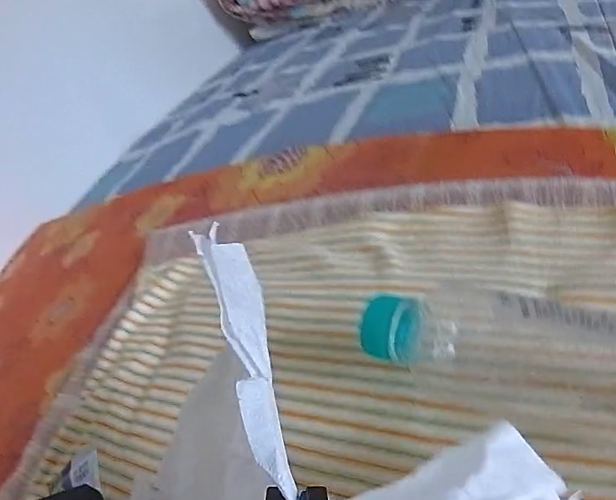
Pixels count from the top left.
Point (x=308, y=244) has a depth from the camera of 366 millimetres.
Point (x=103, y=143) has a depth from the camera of 1010 millimetres.
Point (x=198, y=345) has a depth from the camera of 333 millimetres.
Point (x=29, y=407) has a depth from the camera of 405 millimetres.
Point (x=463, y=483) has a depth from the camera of 164 millimetres.
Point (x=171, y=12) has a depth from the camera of 1176 millimetres.
